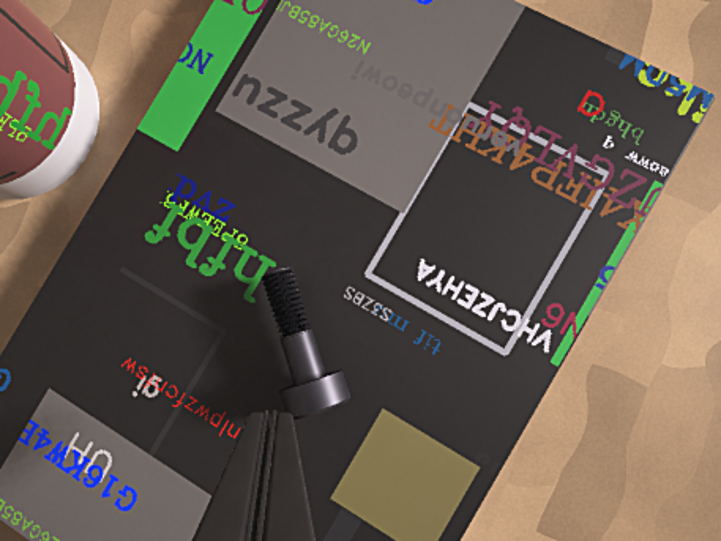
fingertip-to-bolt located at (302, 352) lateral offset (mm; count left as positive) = -6
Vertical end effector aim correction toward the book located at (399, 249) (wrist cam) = up
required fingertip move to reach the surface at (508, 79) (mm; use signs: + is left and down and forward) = (-69, -65, 81)
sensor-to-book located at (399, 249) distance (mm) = 145
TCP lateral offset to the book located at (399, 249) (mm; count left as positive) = -35
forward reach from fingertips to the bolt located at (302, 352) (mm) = 30
